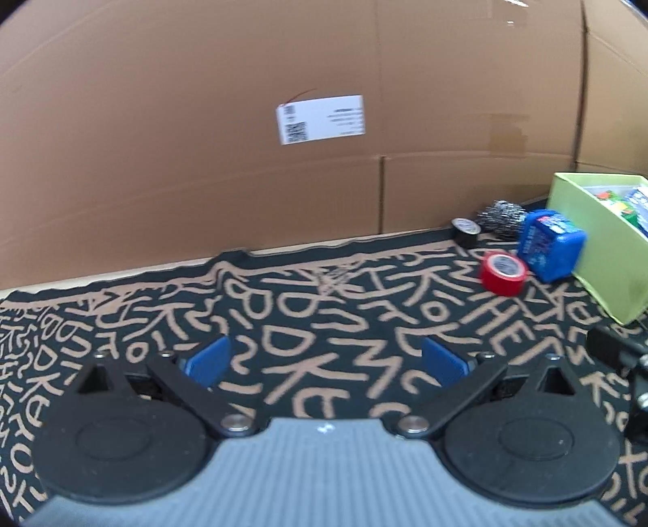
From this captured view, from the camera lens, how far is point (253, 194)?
0.914 feet

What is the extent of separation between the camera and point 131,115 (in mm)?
210

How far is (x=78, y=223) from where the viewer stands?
25.2 cm

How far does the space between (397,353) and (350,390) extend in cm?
4.3

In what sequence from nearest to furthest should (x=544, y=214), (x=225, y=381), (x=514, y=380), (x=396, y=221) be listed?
(x=514, y=380)
(x=225, y=381)
(x=544, y=214)
(x=396, y=221)

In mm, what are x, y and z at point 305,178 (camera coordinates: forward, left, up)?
(280, 18, 82)

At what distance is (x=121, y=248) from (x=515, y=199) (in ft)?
1.604

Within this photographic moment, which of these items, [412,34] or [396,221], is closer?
[412,34]

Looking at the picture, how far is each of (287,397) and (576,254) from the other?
30.2 cm

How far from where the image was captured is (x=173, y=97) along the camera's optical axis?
211mm

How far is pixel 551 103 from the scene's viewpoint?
0.262 m

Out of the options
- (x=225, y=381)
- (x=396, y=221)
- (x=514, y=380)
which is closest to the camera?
(x=514, y=380)

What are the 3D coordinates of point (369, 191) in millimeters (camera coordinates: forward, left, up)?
(300, -46, 74)

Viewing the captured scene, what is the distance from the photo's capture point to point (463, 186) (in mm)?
314

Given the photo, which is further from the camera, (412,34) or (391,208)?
(391,208)

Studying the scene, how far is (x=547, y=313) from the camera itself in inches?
8.29

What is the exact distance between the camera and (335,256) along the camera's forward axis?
0.295 m

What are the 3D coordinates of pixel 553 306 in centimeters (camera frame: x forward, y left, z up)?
(21.6, -21.1, -3.8)

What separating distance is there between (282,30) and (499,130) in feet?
0.837

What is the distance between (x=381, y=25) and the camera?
20.6 cm

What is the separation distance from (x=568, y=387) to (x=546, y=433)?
30mm

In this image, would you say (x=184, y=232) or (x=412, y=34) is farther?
(x=184, y=232)

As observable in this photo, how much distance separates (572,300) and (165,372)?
323 mm
